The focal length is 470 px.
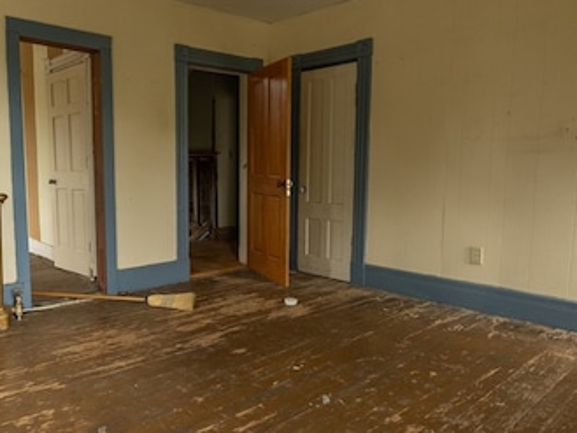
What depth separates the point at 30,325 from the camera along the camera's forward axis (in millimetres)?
3058

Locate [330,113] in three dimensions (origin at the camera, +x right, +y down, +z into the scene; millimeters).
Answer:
(357, -1015, 4774)

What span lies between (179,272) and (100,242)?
849 mm

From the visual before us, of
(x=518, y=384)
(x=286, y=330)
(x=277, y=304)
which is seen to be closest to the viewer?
(x=518, y=384)

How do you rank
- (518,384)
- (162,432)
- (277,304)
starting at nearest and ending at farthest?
(162,432)
(518,384)
(277,304)

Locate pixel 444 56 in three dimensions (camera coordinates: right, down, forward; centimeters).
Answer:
(117, -127, 405)

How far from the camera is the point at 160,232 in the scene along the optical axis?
4333 mm

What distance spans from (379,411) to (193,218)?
5.00 meters

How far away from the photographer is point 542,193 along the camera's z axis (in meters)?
3.73

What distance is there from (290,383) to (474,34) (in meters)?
2.96

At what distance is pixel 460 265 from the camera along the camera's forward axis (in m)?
4.10

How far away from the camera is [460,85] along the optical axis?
4004 millimetres

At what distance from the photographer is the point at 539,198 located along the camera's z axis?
375 cm

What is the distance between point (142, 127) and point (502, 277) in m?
3.13

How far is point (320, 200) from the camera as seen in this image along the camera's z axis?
4955 mm

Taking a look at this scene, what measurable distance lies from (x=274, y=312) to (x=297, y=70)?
2.59 m

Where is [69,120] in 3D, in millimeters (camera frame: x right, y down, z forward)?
(-2198, -966, 4355)

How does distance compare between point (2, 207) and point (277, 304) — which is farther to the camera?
point (277, 304)

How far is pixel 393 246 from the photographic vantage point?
14.6 feet

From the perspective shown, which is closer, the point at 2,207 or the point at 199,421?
the point at 199,421

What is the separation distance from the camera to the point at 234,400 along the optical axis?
2286 millimetres

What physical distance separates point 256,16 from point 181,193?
2.01 metres
